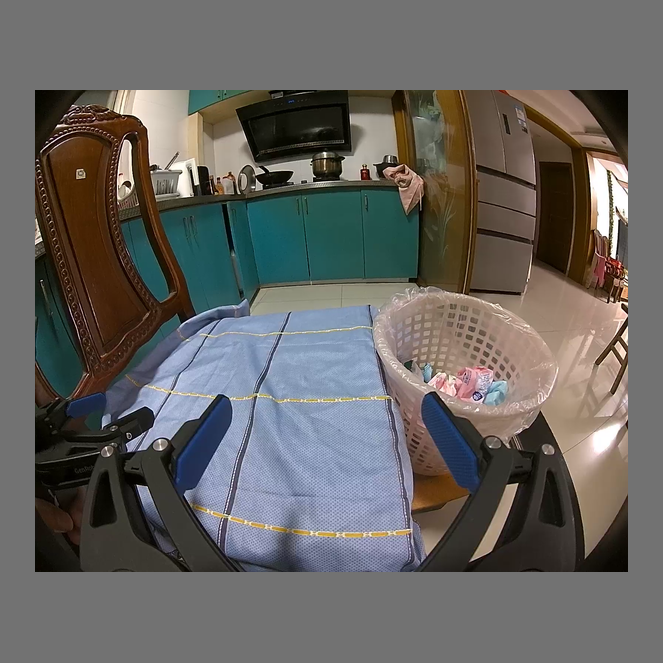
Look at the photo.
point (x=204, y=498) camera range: 16 cm
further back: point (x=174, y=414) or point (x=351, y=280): Point (x=351, y=280)
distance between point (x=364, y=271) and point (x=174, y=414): 164 cm
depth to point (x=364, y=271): 171 cm
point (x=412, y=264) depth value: 165 cm
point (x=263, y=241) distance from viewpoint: 161 cm
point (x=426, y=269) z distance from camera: 149 cm
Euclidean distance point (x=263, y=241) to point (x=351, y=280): 75 cm
